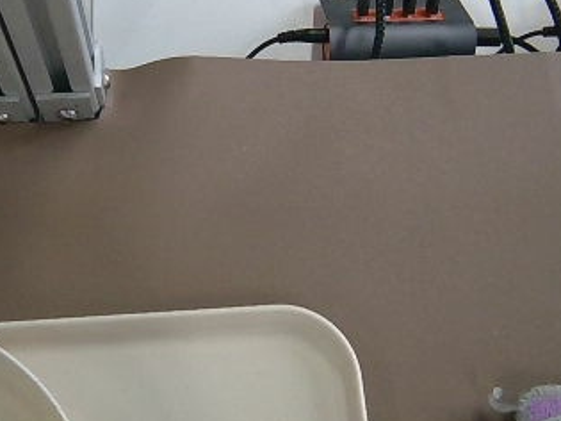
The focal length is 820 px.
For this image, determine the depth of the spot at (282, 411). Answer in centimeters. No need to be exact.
36 centimeters
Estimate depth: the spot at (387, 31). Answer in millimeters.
527 millimeters
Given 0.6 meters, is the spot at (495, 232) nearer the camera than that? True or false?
true
